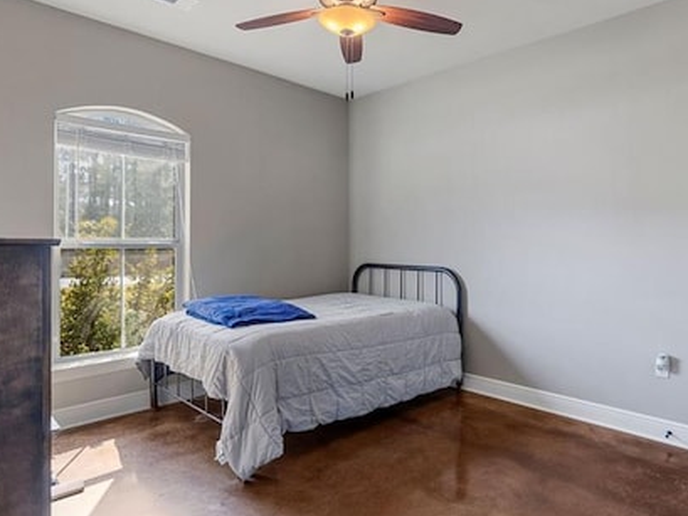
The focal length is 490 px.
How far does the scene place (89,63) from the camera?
331cm

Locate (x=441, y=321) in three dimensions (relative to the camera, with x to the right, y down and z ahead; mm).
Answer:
(764, 491, 3728)

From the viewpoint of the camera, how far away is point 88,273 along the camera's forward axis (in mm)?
3450

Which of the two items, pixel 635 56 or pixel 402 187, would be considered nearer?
pixel 635 56

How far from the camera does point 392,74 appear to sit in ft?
13.7

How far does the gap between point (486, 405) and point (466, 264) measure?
1.10m

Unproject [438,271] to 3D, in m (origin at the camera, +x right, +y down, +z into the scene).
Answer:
(0.81, 0.11, 4.09)

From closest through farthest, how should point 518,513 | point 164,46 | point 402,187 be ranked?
point 518,513, point 164,46, point 402,187

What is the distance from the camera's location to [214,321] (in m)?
3.05

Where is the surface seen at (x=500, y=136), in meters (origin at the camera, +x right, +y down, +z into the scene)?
(1.21, -0.94, 3.65)

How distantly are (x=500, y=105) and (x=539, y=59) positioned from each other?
1.35 ft

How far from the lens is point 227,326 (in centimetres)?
292

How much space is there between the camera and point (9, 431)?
46.1 inches

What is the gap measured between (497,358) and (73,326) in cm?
302

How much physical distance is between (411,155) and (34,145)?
2.78m

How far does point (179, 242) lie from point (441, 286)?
2.14 metres

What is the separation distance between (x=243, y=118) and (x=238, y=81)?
0.30m

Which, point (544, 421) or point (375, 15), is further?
point (544, 421)

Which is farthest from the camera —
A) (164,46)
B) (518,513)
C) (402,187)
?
(402,187)

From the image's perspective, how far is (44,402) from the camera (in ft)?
3.95

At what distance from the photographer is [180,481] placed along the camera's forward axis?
2571 millimetres

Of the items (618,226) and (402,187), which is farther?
(402,187)

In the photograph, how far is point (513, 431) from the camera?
309 cm
